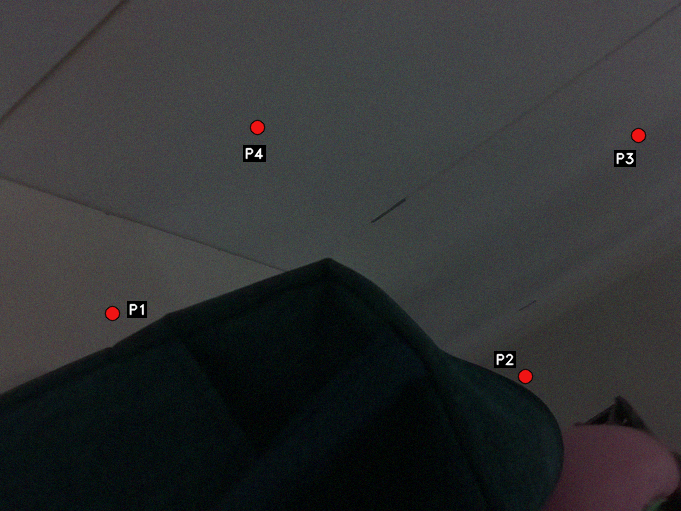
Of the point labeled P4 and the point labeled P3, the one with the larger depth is the point labeled P3.
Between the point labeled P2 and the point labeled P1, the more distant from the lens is the point labeled P2.
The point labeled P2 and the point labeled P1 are 1313 mm apart.
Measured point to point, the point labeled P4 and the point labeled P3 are 513 mm apart.
